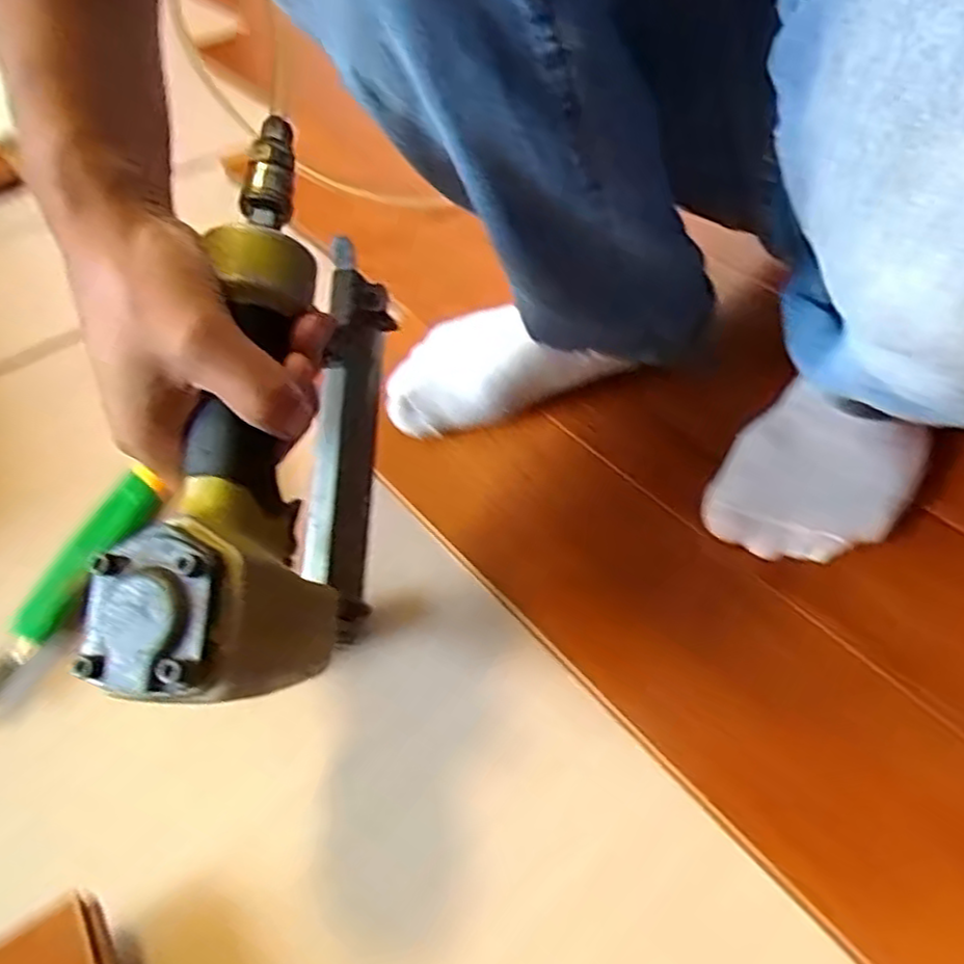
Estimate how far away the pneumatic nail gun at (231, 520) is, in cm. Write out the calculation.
Edges: (289, 122), (99, 689)
Actual size ≈ 28.8 cm
Apparent size = √((289 - 99)² + (689 - 122)²) = 598 px
Focal length ≈ 730 px
Distance from the camera = focal length × actual size / apparent size = 730 × 28.8 / 598 = 35.2 cm
